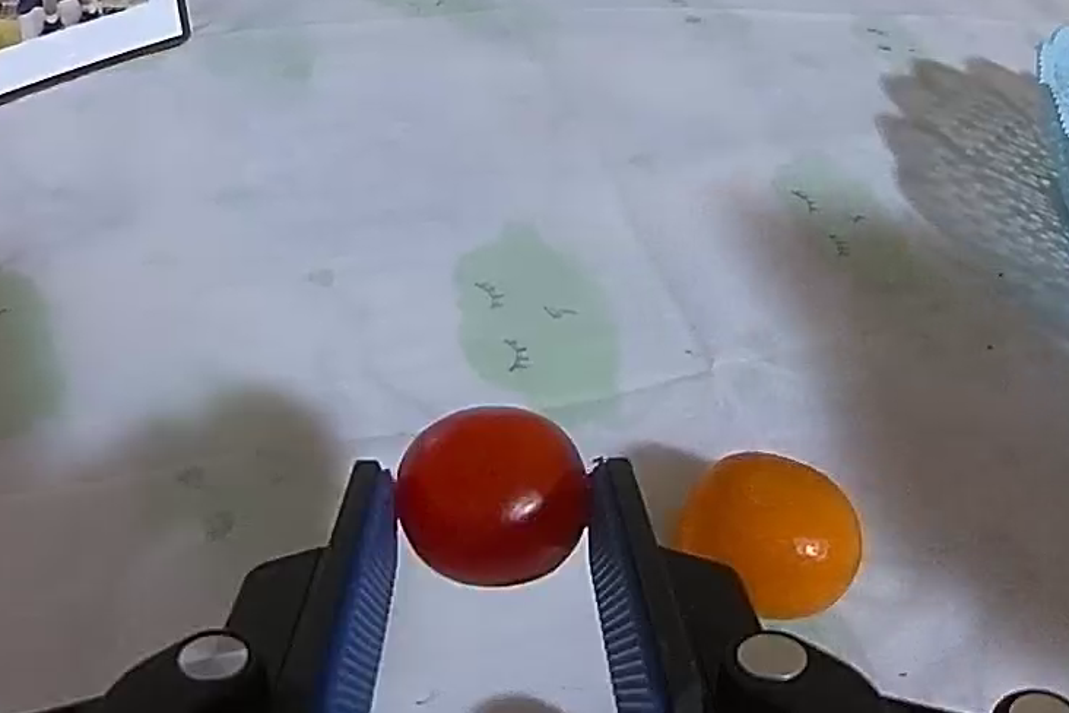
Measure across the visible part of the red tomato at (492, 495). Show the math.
Real span ≈ 2.6 cm
Edge pixels: (492, 406), (492, 588)
Span in pixels = 588 − 406 = 182 px
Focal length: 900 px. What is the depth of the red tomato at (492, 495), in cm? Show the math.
Depth = focal length × real span / span in pixels = 900 × 2.6 / 182 = 12.9 cm
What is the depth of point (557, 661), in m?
0.17
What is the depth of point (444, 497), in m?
0.12
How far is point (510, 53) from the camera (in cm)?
34.2
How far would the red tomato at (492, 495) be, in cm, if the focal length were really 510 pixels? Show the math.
Depth = focal length × real span / span in pixels = 510 × 2.6 / 182 = 7.3 cm
